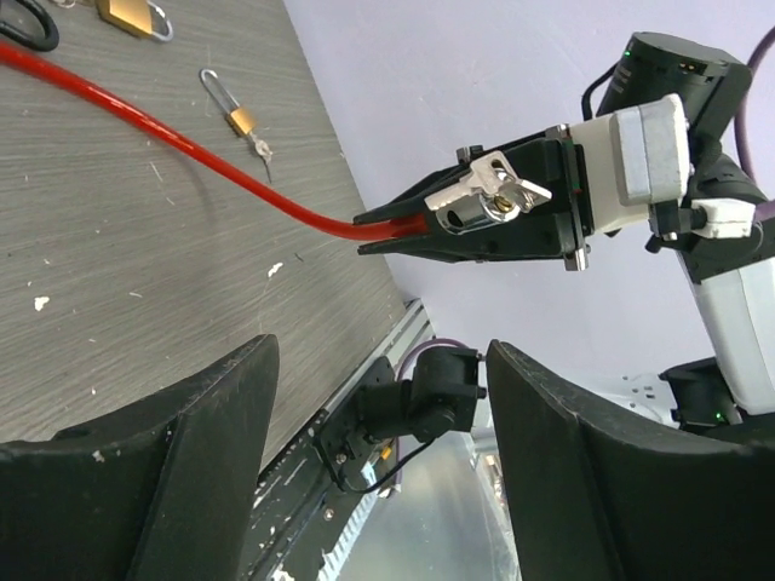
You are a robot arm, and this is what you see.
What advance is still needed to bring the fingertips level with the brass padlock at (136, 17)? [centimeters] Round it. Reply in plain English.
Along the tool axis, the brass padlock at (136, 17) sits beyond the tool tip by 35 centimeters.
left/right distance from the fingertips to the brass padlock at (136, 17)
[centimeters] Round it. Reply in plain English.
The lateral move that lines the hand up with the brass padlock at (136, 17) is 21 centimeters left.
